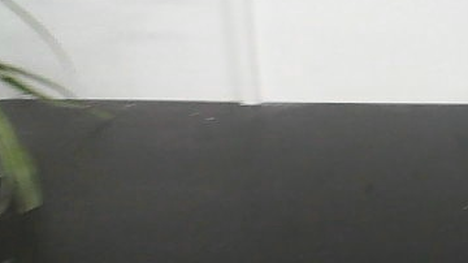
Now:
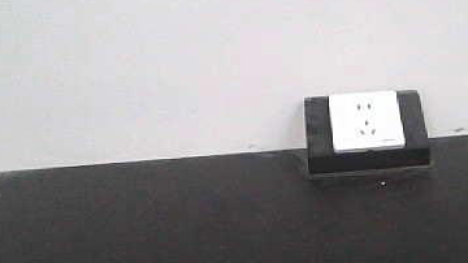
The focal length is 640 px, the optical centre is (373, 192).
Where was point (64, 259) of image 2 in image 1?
[342, 164]
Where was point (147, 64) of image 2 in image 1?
[406, 21]
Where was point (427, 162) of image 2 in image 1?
out of view
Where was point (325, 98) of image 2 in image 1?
out of view
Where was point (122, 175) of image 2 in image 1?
[374, 112]
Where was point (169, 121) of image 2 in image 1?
[415, 71]
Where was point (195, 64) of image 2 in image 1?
[445, 23]
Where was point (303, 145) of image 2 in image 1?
out of view
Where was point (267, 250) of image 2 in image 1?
out of view
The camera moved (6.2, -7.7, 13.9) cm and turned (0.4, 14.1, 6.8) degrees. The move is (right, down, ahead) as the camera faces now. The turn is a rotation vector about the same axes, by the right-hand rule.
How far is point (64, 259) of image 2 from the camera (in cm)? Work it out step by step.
Same point in image 1: (342, 164)
Lens distortion: small
Without the rotation = (342, 164) rotated by (-0.4, -14.1, -6.8) degrees = (176, 181)
Disparity in x = 176 - 64 = 112 px
Pixels from centre = 176 - 373 = -197 px
Depth = (focal length × move right - pixels from centre × move ahead) / disparity = (640 × 6.2 - (-197) × 13.9) / 112 = (3968 - (-2738.3)) / 112 = 6706.3 / 112 = 59.9 cm
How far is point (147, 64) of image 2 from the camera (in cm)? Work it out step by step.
Same point in image 1: (406, 21)
Lens distortion: small
Without the rotation = (406, 21) rotated by (-0.4, -14.1, -6.8) degrees = (226, 29)
Disparity in x = 226 - 147 = 79 px
Pixels from centre = 226 - 373 = -147 px
Depth = (focal length × move right - pixels from centre × move ahead) / disparity = (640 × 6.2 - (-147) × 13.9) / 79 = (3968 - (-2043.3)) / 79 = 6011.3 / 79 = 76.1 cm
